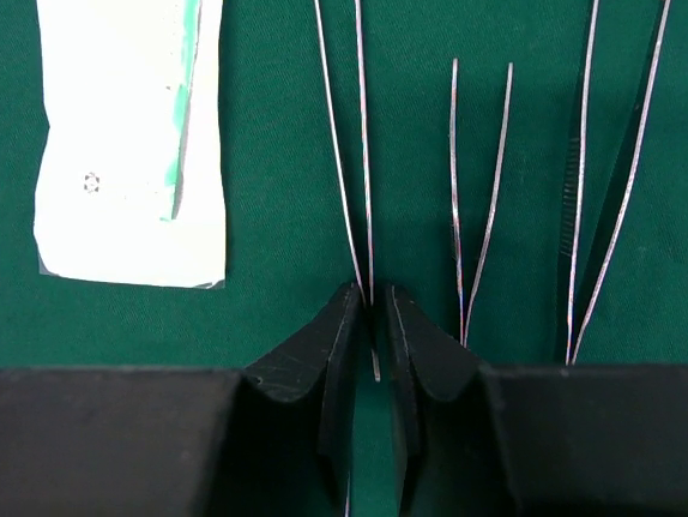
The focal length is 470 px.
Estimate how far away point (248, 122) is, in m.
0.143
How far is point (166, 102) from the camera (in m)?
0.141
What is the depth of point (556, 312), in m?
0.149
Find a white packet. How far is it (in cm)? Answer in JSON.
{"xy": [131, 211], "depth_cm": 14.7}
